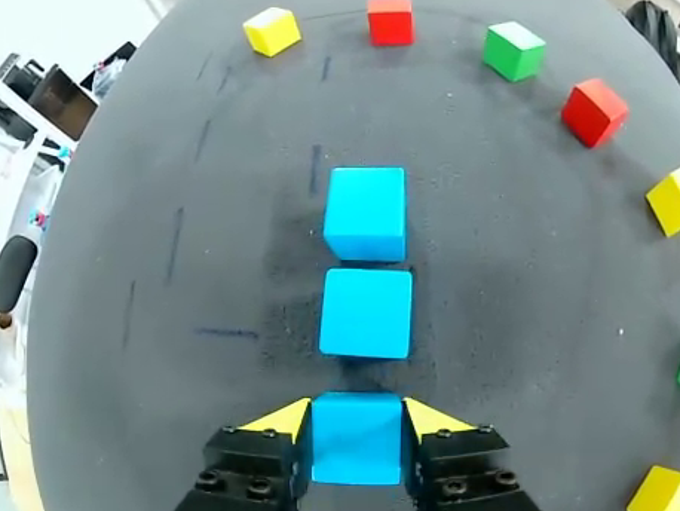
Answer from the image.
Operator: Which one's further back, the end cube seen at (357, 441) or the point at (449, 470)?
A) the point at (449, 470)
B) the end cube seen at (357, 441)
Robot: B) the end cube seen at (357, 441)
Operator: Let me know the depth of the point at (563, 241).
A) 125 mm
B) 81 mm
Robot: A) 125 mm
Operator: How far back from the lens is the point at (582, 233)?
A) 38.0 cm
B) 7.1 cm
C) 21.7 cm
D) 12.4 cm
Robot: D) 12.4 cm
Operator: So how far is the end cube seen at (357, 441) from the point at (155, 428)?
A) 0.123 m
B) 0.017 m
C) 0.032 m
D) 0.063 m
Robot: A) 0.123 m
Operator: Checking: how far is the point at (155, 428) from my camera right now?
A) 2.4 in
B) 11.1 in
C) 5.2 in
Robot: C) 5.2 in
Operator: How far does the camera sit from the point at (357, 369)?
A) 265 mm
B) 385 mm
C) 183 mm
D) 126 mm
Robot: D) 126 mm
